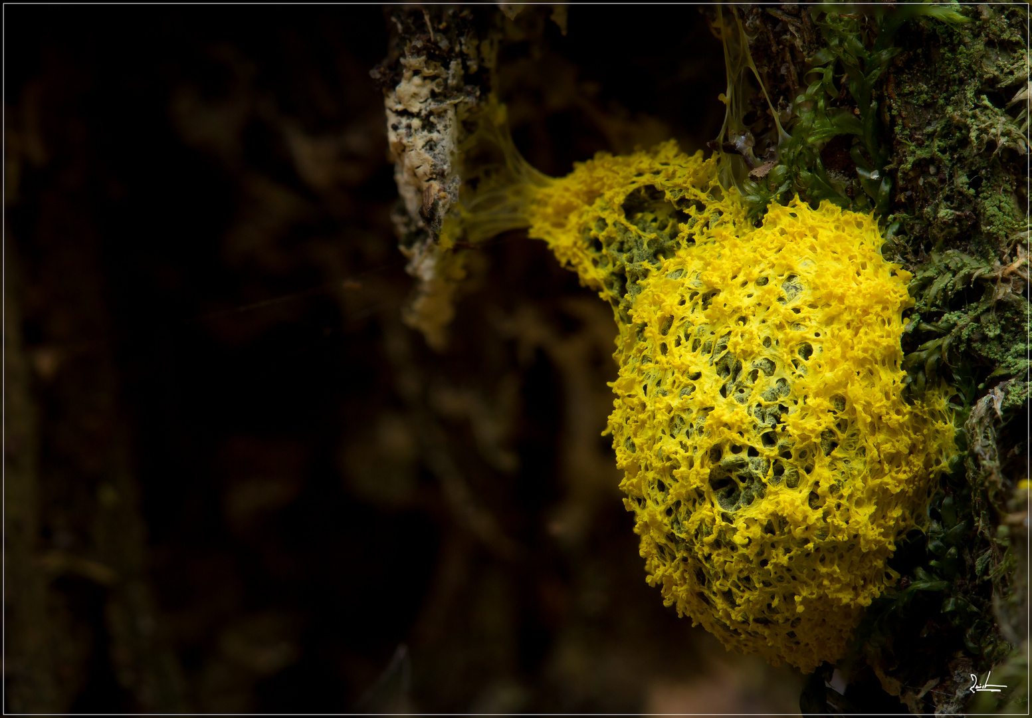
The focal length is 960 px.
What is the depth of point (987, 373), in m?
0.11
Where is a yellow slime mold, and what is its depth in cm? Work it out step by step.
Location: (748, 393)
Edge pixels: (641, 154), (847, 641)
Span in the image = √((847 − 641)² + (641 − 154)²) = 529 px
True span ≈ 6.0 cm
Depth = focal length × true span / span in the image = 960 × 6.0 / 529 = 10.9 cm
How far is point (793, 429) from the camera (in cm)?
10.4
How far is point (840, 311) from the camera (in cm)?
10.6
